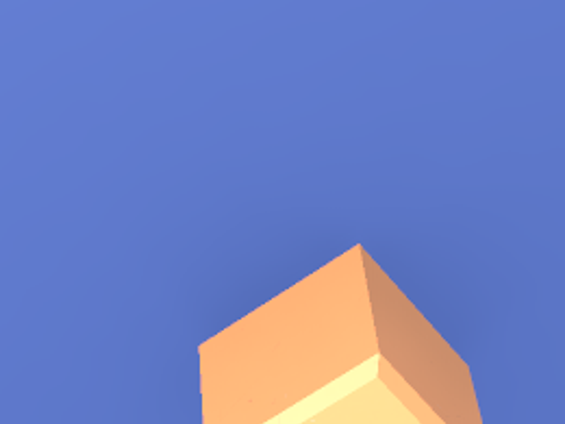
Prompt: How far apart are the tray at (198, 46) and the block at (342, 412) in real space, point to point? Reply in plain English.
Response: Going straight from the tray at (198, 46) to the block at (342, 412) covers 1.5 inches.

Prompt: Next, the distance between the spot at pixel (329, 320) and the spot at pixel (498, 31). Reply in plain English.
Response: The distance of the spot at pixel (329, 320) from the spot at pixel (498, 31) is about 1.3 inches.

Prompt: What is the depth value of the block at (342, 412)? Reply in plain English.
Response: The block at (342, 412) sits 7.0 inches from the camera.

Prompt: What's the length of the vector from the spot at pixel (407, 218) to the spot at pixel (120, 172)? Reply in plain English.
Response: Between the spot at pixel (407, 218) and the spot at pixel (120, 172), the distance is 1.2 inches.

